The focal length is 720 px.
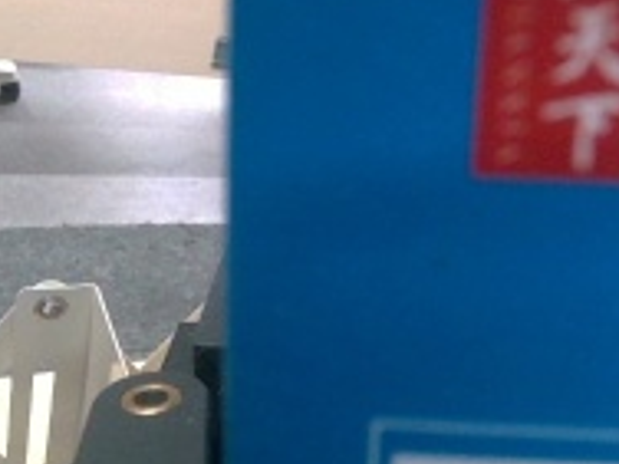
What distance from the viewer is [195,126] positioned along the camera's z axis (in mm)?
2041

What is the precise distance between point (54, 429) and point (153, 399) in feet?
0.624

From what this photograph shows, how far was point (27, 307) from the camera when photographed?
22.1 centimetres

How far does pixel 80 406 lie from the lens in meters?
0.248

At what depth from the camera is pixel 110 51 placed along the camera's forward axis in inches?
55.28

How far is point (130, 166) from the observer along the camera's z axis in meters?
1.788

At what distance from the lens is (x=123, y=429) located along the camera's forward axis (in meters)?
0.076

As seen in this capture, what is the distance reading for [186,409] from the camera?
0.264 feet

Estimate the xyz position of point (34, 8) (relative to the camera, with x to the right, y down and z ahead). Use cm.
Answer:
(-49.8, -40.6, 130.0)

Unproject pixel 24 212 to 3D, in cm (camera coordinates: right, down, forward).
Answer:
(-60.6, -4.2, 152.7)

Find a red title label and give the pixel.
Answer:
(584, 11)

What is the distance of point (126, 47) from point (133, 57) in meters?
0.026

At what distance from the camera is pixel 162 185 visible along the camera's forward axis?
5.760 feet
